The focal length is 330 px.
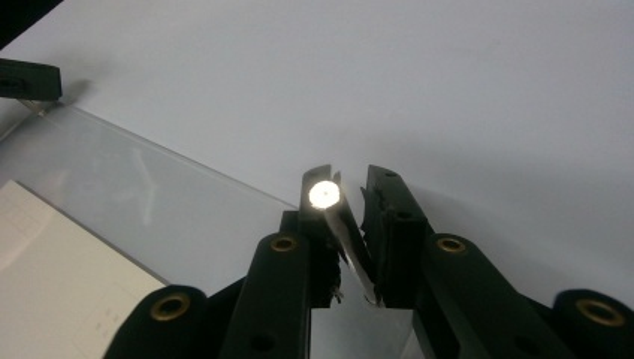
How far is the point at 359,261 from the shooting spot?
84mm

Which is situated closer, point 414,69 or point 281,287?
point 281,287

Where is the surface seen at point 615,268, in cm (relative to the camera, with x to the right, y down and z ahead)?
(8.8, 2.6, 9.5)

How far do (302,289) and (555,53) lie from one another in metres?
0.155

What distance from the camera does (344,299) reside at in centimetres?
9.4

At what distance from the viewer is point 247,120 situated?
0.185 metres

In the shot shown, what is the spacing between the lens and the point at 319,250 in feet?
0.262

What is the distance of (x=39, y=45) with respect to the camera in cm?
38.5

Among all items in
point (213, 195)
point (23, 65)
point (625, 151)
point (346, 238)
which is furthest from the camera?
point (23, 65)

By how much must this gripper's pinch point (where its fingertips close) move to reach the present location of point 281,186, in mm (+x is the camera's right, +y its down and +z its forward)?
(-25, -3, 39)

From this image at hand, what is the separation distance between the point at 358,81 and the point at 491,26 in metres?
0.071

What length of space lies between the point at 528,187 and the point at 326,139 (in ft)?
0.281

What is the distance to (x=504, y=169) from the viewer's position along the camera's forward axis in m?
0.122

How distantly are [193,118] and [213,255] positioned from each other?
9.8 centimetres

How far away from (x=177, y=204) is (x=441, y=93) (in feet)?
0.463

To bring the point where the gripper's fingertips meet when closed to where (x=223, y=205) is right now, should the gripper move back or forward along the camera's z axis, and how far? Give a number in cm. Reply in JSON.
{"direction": "forward", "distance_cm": 4.4}

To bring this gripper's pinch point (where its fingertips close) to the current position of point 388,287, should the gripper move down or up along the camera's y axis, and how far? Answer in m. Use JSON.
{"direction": "down", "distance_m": 0.020}

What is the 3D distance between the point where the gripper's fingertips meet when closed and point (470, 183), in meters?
0.051

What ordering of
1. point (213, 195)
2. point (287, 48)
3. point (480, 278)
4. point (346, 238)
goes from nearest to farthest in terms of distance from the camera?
point (480, 278) < point (346, 238) < point (213, 195) < point (287, 48)

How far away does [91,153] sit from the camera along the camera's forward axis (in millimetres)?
219

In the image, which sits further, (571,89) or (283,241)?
(571,89)

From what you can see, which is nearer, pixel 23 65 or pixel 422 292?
pixel 422 292

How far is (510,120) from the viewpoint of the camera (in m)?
0.131

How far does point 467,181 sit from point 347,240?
0.065 meters

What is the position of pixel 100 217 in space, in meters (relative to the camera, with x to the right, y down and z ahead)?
(-0.121, 0.022, 0.181)

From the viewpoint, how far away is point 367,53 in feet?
0.599

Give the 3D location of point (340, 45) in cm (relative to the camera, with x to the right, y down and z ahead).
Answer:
(1.4, -8.0, 19.5)
